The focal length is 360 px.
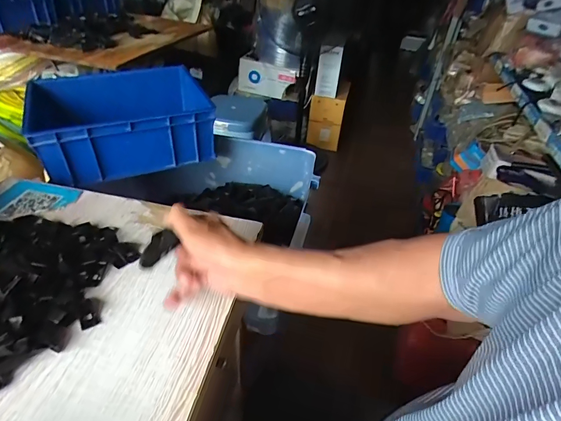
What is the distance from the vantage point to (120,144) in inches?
26.39

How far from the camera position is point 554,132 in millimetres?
702

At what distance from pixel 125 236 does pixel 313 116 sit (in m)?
1.85

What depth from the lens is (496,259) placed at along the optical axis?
29.9cm

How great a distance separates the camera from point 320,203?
1946 millimetres

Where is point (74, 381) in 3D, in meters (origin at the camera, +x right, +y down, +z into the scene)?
(-0.208, 0.174, 0.361)

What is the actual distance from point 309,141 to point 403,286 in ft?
7.01

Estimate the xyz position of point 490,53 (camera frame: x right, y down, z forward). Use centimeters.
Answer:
(73.7, -55.3, 125.1)

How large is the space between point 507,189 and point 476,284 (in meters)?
0.62

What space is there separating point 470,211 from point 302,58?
117.6 centimetres

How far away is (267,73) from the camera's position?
6.532ft

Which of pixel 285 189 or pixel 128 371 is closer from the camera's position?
pixel 128 371

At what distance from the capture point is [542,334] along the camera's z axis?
0.732 feet

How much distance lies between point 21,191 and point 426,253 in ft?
2.03

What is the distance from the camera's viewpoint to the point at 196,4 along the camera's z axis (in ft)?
6.25

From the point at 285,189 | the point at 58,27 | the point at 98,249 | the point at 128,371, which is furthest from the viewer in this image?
the point at 58,27

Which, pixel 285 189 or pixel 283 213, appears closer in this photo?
pixel 283 213

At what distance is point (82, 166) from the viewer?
2.189ft

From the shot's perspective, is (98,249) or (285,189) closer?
(98,249)

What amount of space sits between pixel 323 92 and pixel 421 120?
1.01 m

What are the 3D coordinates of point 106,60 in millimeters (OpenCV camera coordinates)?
(-536, -462, 1094)

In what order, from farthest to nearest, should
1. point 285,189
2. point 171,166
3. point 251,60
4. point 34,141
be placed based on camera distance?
1. point 251,60
2. point 285,189
3. point 171,166
4. point 34,141

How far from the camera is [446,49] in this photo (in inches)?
94.14
